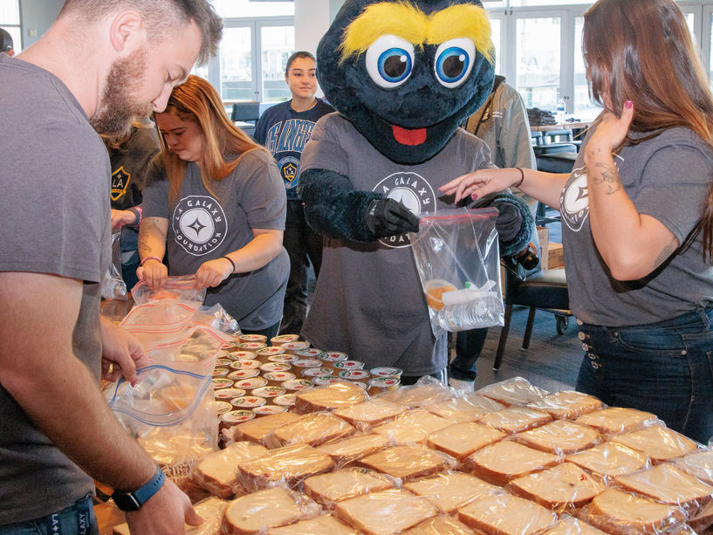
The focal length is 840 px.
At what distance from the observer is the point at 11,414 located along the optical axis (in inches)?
43.8

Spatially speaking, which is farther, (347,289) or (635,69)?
(347,289)

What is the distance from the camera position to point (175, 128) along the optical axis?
256cm

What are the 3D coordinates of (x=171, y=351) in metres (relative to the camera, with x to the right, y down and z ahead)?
(-0.38, 0.17, 1.70)

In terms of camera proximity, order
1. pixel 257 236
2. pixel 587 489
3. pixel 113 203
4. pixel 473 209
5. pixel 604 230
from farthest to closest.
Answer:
pixel 113 203 > pixel 257 236 > pixel 473 209 > pixel 604 230 > pixel 587 489

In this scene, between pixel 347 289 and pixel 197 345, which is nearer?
pixel 197 345

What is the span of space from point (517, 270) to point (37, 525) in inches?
66.0

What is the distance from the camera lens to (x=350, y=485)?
1307 millimetres

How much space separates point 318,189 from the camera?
7.17 ft

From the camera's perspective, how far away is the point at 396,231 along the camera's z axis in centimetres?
203

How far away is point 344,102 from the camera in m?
2.24

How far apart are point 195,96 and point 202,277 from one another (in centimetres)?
60

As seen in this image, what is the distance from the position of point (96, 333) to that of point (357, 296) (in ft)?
3.78

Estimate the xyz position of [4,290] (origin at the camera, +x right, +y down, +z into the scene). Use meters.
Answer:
(-0.42, 0.03, 1.00)

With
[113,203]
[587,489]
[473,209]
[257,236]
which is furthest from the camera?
[113,203]

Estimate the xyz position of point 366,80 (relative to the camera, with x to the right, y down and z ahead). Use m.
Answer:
(0.03, -0.49, 2.18)

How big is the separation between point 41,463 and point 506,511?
0.67 m

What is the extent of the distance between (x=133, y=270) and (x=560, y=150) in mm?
6063

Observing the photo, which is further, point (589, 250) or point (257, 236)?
point (257, 236)

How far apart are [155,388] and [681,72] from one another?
50.2 inches

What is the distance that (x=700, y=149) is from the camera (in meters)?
1.74

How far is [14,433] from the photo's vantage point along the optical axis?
44.3 inches

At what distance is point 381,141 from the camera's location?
7.38ft
